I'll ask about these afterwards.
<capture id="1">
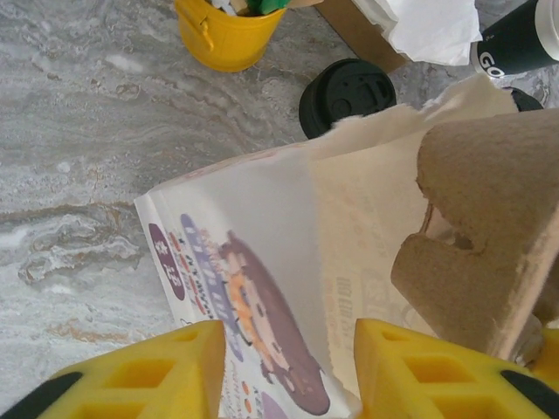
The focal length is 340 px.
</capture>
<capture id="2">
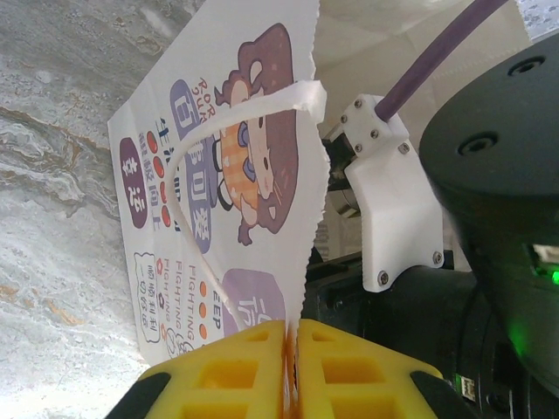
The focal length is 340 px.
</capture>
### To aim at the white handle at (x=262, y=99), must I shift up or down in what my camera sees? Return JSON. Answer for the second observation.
{"estimate": "up"}

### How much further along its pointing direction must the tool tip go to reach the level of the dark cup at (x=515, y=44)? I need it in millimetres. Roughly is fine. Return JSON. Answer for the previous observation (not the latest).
{"estimate_mm": 350}

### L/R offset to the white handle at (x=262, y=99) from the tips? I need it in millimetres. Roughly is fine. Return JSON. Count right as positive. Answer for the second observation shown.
{"right_mm": -8}

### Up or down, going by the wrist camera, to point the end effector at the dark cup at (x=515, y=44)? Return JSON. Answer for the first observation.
{"estimate": "up"}

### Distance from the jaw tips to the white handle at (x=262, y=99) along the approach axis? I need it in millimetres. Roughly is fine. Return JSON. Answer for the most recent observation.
{"estimate_mm": 35}

